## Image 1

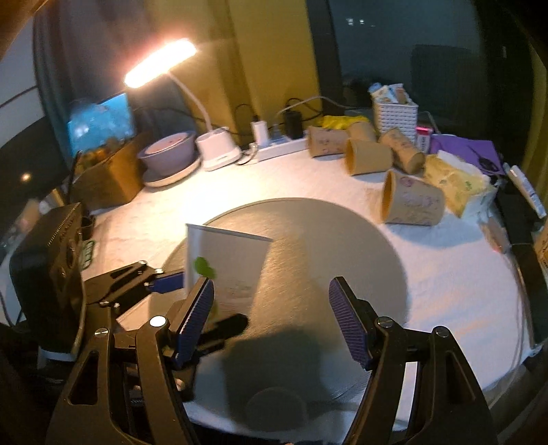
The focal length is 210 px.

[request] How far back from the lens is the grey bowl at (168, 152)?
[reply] About 434 millimetres
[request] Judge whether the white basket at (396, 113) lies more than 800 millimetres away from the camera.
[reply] Nope
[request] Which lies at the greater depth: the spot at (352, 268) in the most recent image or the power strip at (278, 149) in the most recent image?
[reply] The power strip at (278, 149) in the most recent image
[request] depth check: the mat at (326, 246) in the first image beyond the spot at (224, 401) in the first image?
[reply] Yep
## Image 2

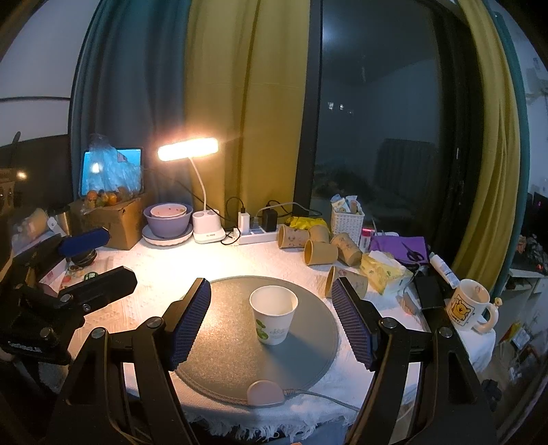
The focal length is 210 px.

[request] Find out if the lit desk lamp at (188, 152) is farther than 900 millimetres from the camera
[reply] Nope
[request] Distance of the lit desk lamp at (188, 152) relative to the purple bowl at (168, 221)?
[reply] About 215 millimetres
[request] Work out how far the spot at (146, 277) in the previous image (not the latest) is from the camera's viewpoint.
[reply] About 158 millimetres
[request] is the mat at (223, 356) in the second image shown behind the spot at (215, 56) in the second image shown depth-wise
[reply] Nope
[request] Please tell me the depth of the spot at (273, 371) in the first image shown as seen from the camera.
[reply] About 156 millimetres
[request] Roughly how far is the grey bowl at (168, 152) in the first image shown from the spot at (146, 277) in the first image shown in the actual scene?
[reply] About 374 millimetres
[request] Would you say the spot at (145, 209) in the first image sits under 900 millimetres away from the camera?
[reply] Yep
